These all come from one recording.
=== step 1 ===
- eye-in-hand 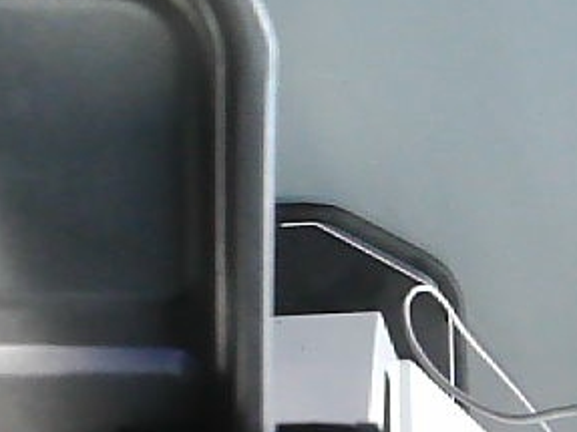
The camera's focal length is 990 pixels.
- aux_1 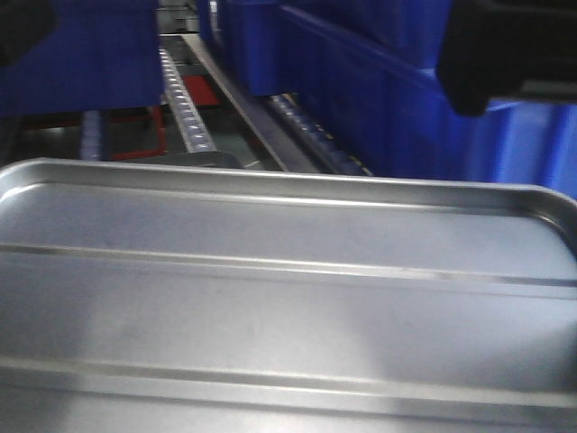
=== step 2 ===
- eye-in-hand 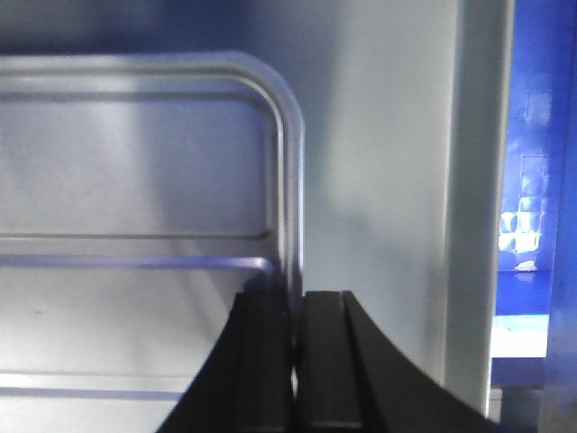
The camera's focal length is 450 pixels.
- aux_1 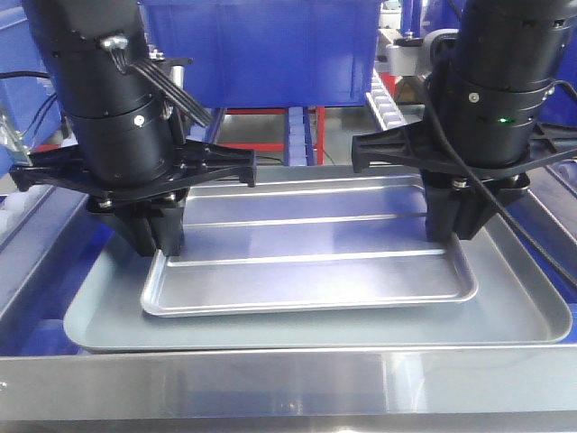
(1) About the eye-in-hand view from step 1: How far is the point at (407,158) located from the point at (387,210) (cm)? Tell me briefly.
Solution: Just about 6.0cm.
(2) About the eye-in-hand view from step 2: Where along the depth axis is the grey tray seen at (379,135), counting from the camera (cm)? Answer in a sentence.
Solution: It's about 15.6cm away.
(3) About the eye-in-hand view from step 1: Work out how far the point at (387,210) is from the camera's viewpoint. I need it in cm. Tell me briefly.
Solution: Around 105.5cm.
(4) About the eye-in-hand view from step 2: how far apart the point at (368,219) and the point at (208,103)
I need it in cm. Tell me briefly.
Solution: Looks like 7.8cm.
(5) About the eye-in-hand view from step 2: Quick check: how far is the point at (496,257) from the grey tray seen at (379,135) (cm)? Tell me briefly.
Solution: About 6.0cm, straight-line.
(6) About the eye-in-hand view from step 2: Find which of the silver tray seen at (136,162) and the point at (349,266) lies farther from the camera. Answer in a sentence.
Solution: It's the point at (349,266).
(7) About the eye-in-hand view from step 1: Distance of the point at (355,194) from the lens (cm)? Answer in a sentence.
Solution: I'd estimate 106.4cm.
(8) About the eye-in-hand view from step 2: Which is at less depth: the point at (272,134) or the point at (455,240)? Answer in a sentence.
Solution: The point at (272,134) is closer.
